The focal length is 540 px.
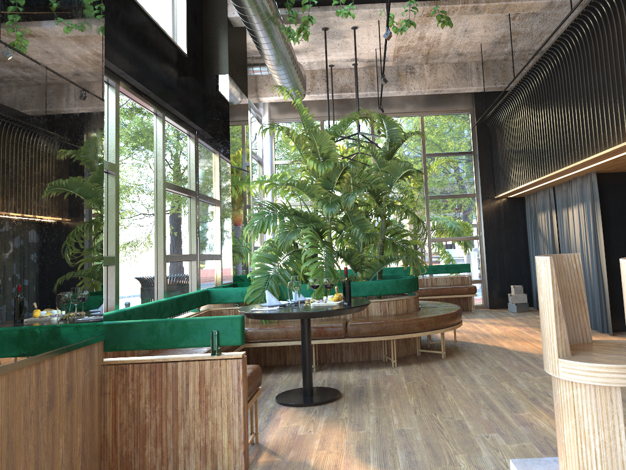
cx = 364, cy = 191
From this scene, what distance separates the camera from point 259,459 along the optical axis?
10.3ft

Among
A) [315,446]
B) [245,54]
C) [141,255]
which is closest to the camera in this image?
[315,446]

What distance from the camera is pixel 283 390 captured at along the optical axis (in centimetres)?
473

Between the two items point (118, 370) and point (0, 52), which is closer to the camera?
point (0, 52)

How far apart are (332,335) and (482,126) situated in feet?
20.1

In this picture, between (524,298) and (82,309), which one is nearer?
(82,309)

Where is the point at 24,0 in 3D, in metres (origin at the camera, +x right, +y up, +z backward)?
(-1.55, 0.87, -2.47)

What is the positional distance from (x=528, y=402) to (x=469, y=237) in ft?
20.7

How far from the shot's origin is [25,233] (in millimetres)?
2403

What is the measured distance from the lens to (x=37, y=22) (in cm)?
257

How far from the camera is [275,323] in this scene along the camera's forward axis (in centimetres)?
563

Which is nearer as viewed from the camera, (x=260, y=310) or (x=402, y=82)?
(x=260, y=310)

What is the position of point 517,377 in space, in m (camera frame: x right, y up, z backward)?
(1.35, -1.64, -4.77)

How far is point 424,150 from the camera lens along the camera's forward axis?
10416mm

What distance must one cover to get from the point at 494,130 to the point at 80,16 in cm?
812

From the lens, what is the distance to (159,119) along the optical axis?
5166mm

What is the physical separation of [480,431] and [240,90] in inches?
196

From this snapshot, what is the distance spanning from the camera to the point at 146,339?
3056 millimetres

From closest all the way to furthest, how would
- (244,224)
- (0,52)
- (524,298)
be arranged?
(0,52), (244,224), (524,298)

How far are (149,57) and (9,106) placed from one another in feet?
8.22

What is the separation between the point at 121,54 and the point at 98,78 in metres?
1.10

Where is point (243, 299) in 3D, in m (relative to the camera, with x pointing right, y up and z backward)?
(-1.32, -1.17, -5.88)

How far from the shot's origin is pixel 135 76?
4.37m
